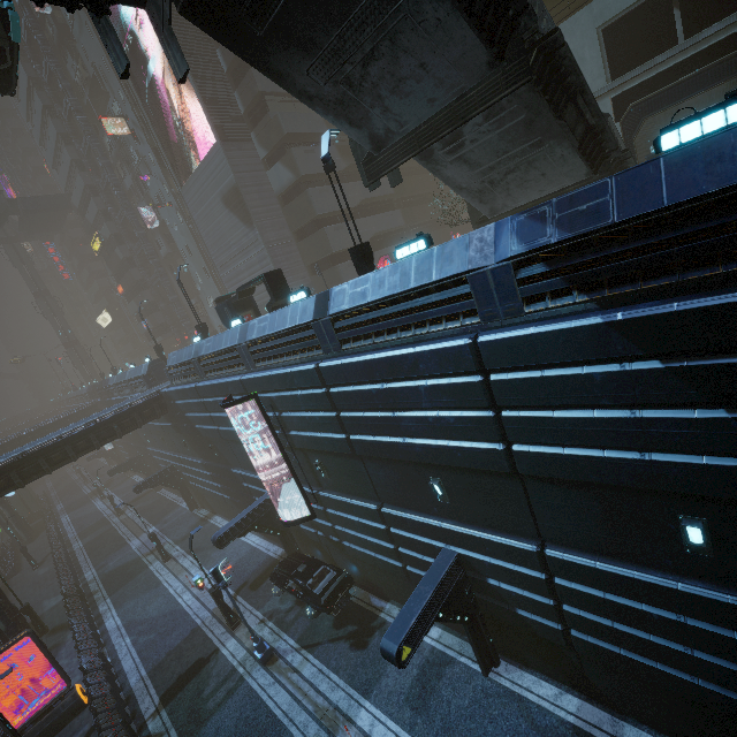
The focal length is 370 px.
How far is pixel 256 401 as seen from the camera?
1580cm

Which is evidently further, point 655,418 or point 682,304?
point 655,418

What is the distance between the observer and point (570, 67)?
9.79 m

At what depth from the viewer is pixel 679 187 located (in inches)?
221

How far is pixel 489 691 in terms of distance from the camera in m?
12.3

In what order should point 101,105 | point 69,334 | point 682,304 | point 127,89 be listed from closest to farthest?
point 682,304 → point 127,89 → point 101,105 → point 69,334

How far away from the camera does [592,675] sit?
35.1 ft

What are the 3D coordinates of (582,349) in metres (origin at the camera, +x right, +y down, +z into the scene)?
(3.98, -0.35, 6.86)

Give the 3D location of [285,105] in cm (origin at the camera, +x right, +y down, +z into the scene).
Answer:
(-657, -2071, 2900)

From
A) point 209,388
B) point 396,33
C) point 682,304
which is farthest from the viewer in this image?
point 209,388

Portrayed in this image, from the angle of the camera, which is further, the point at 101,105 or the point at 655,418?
the point at 101,105

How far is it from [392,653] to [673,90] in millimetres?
26665

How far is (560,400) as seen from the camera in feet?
24.8

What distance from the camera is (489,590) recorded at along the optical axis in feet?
38.5

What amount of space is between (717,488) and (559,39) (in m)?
10.7

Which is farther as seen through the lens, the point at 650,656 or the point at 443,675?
the point at 443,675

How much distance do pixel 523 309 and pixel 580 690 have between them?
478 inches

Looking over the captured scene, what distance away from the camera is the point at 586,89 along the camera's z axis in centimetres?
1041

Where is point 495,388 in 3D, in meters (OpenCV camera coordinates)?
(2.91, 0.46, 8.41)

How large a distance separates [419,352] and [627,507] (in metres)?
5.59

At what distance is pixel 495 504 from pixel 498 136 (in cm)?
1144

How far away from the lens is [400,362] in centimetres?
999

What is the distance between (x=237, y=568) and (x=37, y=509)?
4593 centimetres
